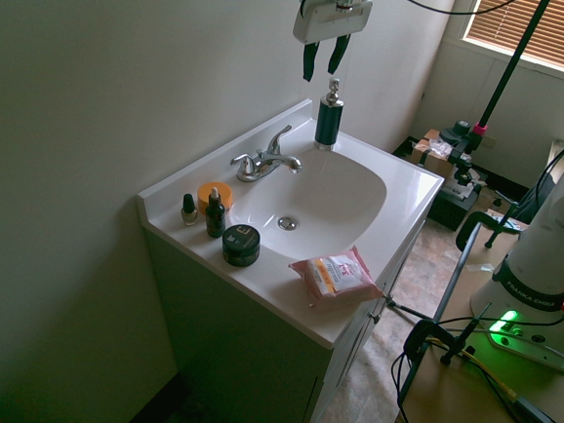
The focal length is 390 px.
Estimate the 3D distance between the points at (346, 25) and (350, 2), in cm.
7.6
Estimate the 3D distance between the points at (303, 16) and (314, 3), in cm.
3.0
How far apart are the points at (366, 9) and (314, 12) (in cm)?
16.3
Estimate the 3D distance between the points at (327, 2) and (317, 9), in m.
0.028
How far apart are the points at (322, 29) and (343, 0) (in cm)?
6.7
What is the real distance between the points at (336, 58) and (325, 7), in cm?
16.3
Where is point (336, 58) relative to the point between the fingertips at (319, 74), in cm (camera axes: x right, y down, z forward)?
3.9, -3.5, -0.2
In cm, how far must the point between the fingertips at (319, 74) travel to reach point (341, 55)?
6.5
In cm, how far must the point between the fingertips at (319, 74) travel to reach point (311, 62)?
6.9
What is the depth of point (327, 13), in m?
0.758
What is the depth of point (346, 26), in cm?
82.5
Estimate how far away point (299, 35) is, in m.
0.759
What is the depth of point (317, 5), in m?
0.723
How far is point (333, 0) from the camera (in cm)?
74.2
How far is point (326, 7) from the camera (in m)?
0.742
